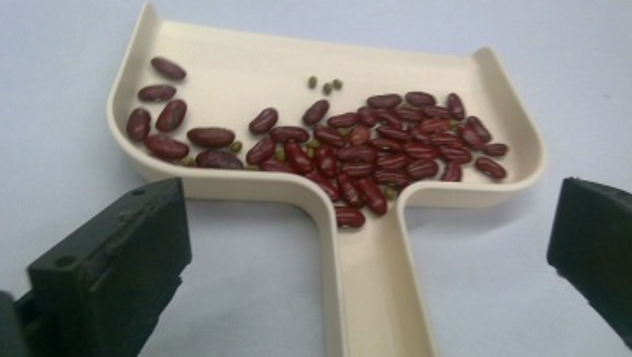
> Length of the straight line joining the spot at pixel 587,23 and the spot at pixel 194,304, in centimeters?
~33.3 cm
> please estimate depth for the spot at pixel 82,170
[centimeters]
~13.8 cm
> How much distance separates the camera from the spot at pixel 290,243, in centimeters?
~13.6 cm
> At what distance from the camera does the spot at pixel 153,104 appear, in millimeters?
~160 mm
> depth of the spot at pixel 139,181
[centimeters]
~13.9 cm
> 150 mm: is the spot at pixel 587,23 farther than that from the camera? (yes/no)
yes
